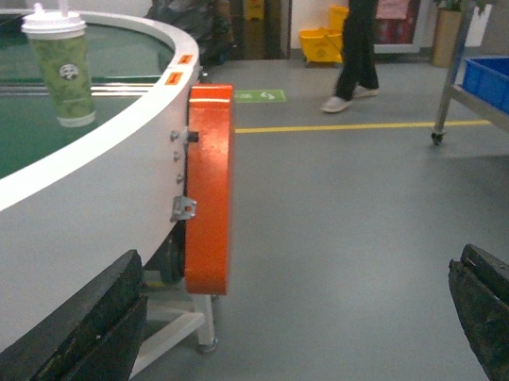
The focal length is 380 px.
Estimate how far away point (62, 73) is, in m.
0.601
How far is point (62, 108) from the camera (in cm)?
63.6
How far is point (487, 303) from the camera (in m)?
0.084
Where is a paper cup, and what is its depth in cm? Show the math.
Pixel: (59, 65)
Edges: (46, 10), (91, 123)
Size in pixels = sqrt((91 - 46)**2 + (123 - 10)**2) = 122 px
Real size ~ 18.9 cm
Distance from the camera = focal length * real size / size in pixels = 380 * 18.9 / 122 = 58.9 cm
